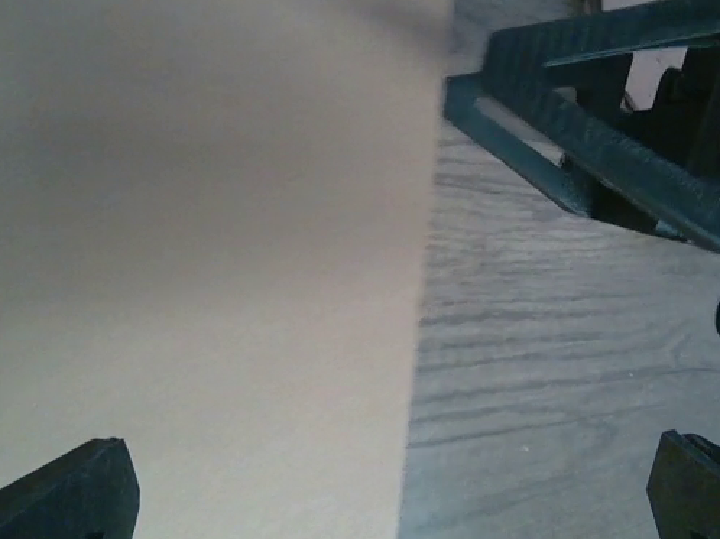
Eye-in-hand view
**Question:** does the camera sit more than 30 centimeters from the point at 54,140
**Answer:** no

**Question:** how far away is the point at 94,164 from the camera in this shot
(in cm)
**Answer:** about 20.9 centimeters

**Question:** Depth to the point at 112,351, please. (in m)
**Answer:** about 0.212 meters

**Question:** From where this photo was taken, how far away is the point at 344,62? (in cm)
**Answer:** about 25.3 centimeters

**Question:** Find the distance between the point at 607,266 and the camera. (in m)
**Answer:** about 0.326 meters

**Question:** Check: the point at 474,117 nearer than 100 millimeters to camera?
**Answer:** no

